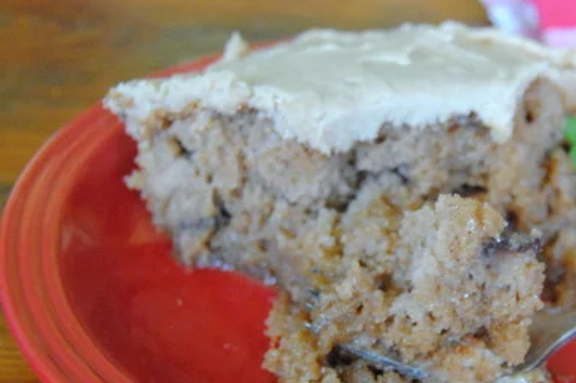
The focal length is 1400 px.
the slice of cake range from camera ... 29.8 cm
camera-to-cake frosting distance ... 29.4 cm
camera range to point column 333, row 88 ... 29.2 cm
range to point column 527, row 281 ... 26.8 cm
point column 291, row 178 z-depth ... 30.1 cm
estimated depth of point column 270, row 165 ... 30.1 cm
est. distance the slice of cake at pixel column 377, row 210 to the cake frosting at pixel column 367, row 80 ... 2.7 cm
